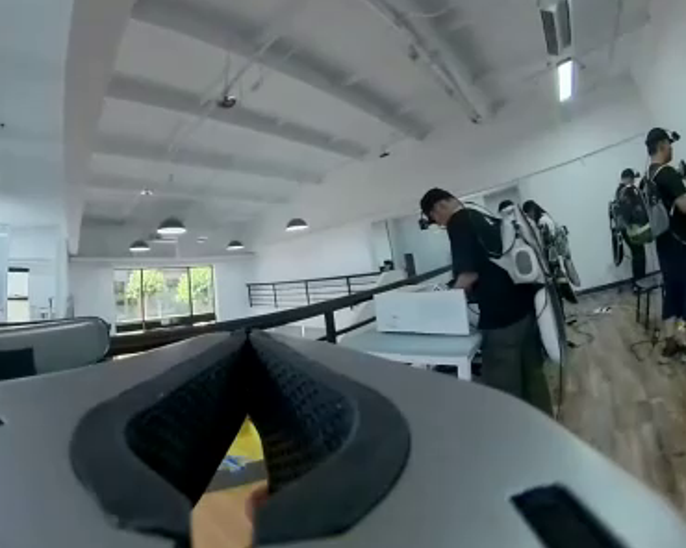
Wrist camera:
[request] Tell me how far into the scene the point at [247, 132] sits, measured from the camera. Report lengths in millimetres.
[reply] 3948mm.
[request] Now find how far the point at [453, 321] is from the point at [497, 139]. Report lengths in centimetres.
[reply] 467.1cm.
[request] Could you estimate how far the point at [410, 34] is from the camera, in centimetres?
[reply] 223.0cm.
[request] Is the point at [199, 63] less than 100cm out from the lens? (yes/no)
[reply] No.
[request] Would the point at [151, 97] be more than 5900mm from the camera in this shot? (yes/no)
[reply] No.
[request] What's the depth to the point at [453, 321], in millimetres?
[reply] 1611mm.
